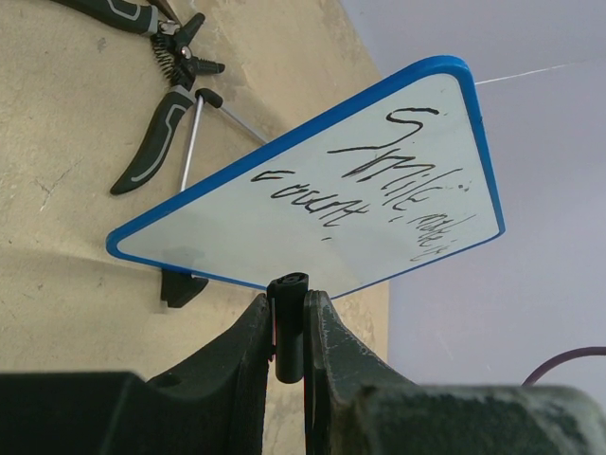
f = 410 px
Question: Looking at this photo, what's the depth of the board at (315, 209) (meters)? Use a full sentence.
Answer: The board at (315, 209) sits 0.247 m from the camera.

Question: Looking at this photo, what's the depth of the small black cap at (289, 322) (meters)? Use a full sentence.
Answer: The small black cap at (289, 322) sits 0.146 m from the camera.

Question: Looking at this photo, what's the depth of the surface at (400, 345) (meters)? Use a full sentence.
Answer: The surface at (400, 345) sits 0.790 m from the camera.

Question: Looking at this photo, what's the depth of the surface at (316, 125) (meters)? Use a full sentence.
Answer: The surface at (316, 125) sits 0.176 m from the camera.

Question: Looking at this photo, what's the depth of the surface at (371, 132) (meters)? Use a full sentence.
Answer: The surface at (371, 132) sits 0.186 m from the camera.

